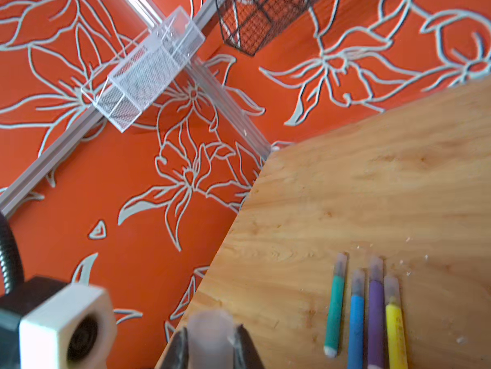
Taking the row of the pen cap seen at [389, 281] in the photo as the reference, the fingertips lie below it.
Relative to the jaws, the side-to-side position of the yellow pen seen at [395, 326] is 20.1 cm right.
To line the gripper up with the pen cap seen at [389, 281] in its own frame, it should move 22.0 cm right and 15.9 cm down.
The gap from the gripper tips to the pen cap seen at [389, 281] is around 32.8 cm.
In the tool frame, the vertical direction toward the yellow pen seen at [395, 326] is down.
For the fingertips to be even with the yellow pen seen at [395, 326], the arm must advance 13.6 cm.
